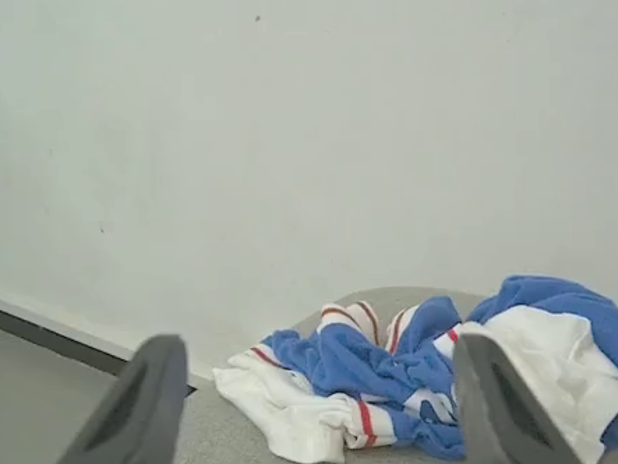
the spot at column 49, row 431 depth value: 108 centimetres
camera range to the spot at column 129, row 160: 101 centimetres
the spot at column 299, row 104 z distance from camera: 81 centimetres
the spot at column 299, row 104 ↔ the spot at column 374, row 165 distance: 12 centimetres
the spot at column 374, row 165 depth value: 78 centimetres
estimated depth of the spot at column 180, row 162: 95 centimetres
Euclidean the spot at column 129, row 160–the spot at column 49, row 431: 44 centimetres
the spot at column 98, row 262 distance from viewpoint: 112 centimetres
